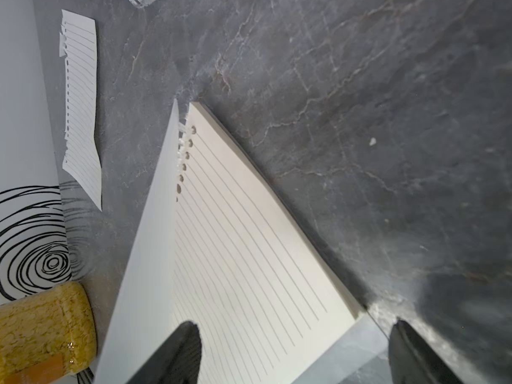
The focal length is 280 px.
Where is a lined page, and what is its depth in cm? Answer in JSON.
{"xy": [82, 161], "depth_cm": 38.7}
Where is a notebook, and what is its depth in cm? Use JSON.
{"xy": [225, 266], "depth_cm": 17.7}
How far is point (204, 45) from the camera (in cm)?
17.1
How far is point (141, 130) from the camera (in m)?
0.247
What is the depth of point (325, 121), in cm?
12.0
